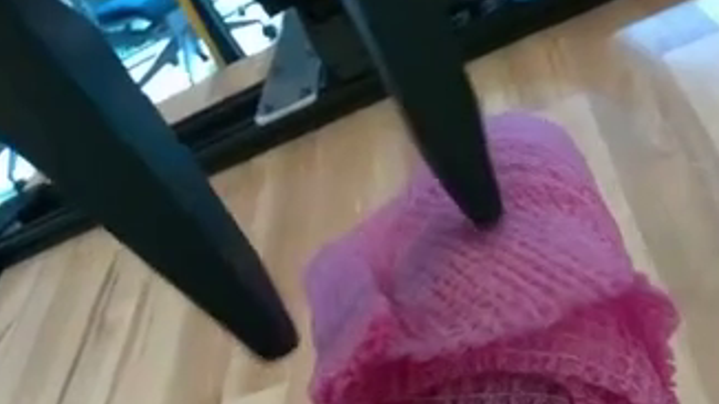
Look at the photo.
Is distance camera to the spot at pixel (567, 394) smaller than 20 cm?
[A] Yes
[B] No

[A] Yes

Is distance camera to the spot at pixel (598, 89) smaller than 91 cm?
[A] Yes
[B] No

[A] Yes

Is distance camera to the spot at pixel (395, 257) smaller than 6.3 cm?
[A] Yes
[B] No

[B] No

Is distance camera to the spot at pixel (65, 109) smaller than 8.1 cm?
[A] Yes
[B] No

[B] No

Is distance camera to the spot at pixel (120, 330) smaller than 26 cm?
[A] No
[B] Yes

[A] No

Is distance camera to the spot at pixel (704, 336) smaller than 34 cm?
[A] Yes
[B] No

[A] Yes

